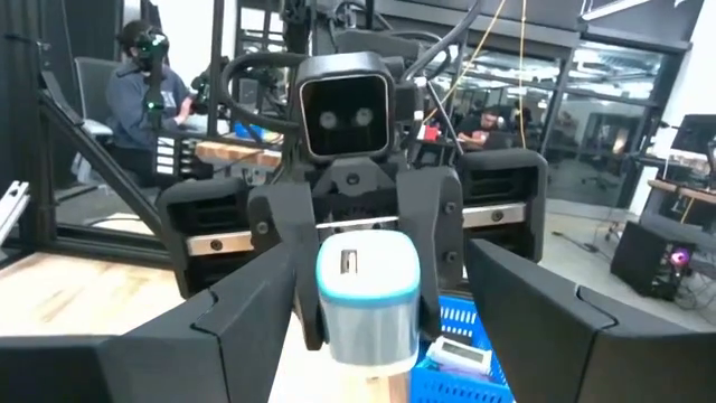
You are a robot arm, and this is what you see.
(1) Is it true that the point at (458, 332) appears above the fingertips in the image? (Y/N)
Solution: N
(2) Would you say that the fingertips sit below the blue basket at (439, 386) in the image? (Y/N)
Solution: N
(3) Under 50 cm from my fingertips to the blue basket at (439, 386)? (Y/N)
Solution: Y
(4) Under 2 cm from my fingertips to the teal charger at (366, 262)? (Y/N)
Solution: Y
